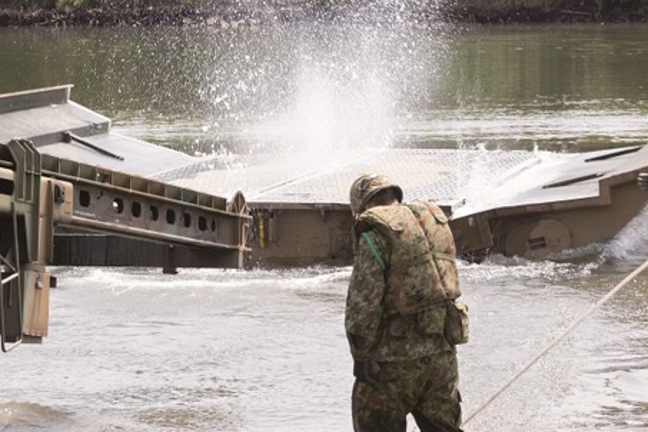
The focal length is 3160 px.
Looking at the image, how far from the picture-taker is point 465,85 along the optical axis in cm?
6750

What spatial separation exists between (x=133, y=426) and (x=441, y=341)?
6.03m

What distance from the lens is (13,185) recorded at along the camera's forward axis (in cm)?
1585

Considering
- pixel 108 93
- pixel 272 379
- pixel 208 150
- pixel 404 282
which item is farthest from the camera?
pixel 108 93

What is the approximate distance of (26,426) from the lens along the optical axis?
18266mm

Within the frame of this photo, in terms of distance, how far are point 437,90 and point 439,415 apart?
52624 millimetres

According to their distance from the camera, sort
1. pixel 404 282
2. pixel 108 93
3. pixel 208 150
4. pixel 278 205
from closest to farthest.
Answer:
pixel 404 282
pixel 278 205
pixel 208 150
pixel 108 93

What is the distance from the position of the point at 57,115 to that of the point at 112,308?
5.00 metres

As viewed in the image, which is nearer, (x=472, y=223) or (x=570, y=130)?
(x=472, y=223)

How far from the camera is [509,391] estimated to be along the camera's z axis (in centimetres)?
1992

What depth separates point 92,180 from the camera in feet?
56.7

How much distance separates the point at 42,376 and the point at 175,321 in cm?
396

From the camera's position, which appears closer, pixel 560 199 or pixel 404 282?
pixel 404 282

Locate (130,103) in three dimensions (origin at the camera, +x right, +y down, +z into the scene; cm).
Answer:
(-373, -217, 6097)

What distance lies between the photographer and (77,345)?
23.1 m

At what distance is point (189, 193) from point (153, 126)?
3274cm

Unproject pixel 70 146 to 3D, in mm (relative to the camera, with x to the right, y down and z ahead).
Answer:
(-2355, -645, 29335)

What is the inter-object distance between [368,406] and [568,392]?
7.27 m

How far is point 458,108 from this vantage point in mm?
57934

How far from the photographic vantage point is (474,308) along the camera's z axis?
25.3 metres

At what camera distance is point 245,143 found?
45843 mm

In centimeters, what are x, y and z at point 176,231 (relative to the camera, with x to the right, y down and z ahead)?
(-89, 9, 1918)

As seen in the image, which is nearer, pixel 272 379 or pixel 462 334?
pixel 462 334
